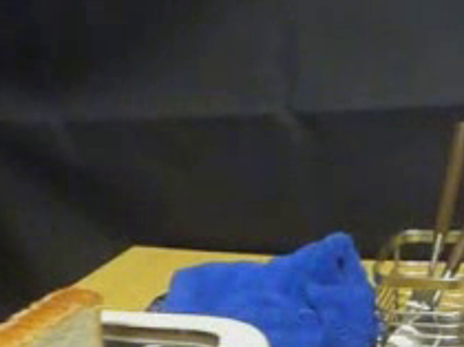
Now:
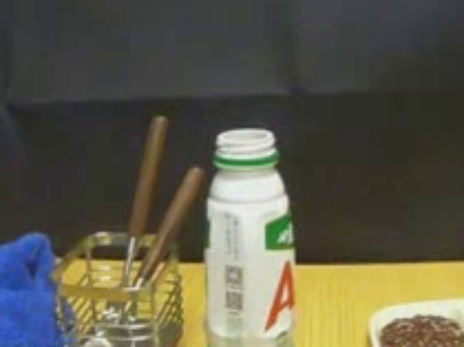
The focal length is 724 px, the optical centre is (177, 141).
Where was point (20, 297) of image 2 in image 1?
[335, 291]
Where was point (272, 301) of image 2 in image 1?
out of view
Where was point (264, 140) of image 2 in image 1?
out of view
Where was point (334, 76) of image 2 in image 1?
out of view
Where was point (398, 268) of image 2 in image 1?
out of view
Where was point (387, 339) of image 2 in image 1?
out of view
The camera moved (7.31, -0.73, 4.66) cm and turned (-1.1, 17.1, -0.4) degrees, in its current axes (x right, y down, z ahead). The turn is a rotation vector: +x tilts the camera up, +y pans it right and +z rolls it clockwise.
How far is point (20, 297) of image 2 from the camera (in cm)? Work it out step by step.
Match in image 1: (335, 291)
Lens distortion: too large to triangulate
Depth ≈ 49.5 cm
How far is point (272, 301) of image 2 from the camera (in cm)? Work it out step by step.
Match in image 1: out of view, so can't triangulate
Depth ≈ 44.7 cm
